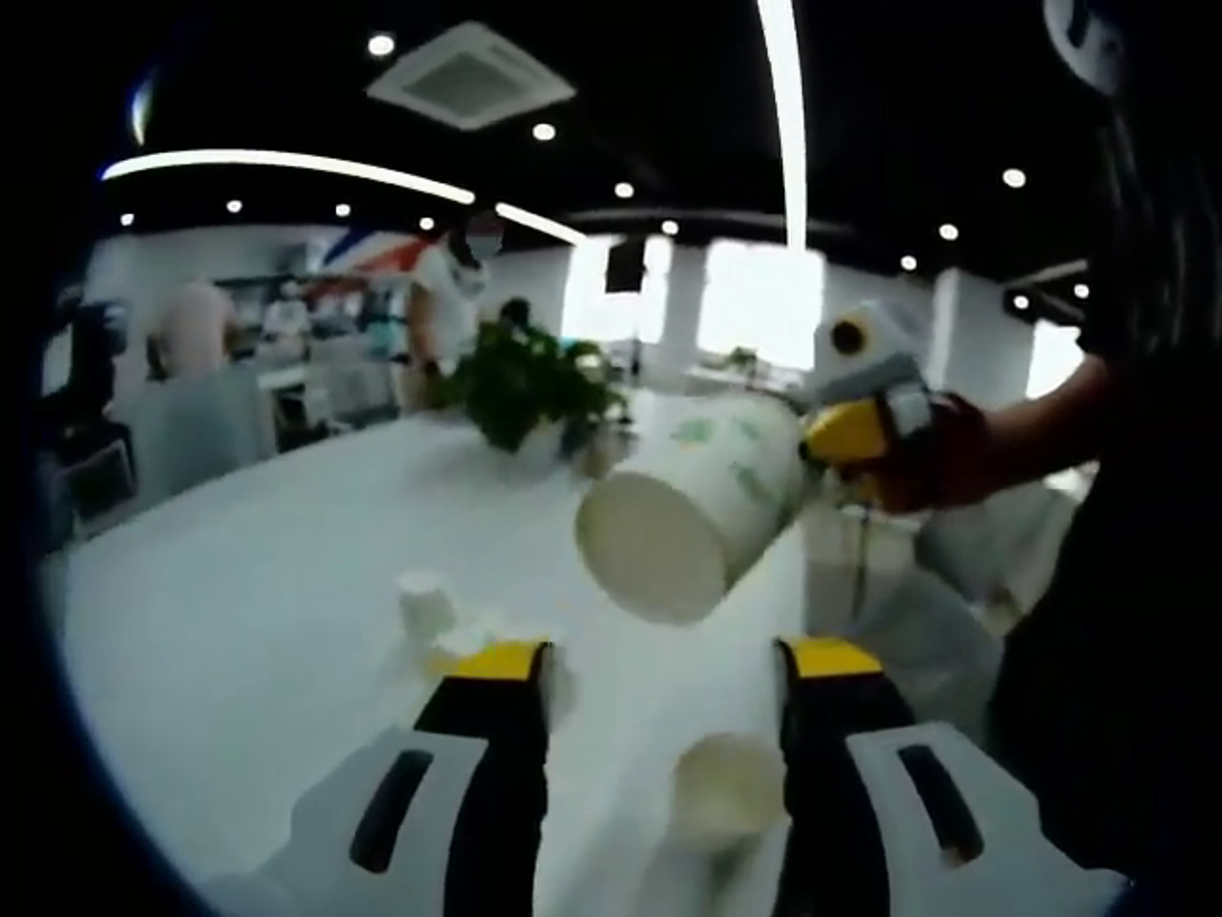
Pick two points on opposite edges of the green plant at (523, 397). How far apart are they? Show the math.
Physical span ≈ 24.7 cm
Opposite edges: (489, 440), (567, 345)
Span in the image = sqrt((567 - 489)^2 + (440 - 345)^2) = 123 px
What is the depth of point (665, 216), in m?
4.339
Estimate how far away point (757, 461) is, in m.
0.137
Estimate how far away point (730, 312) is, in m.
5.048
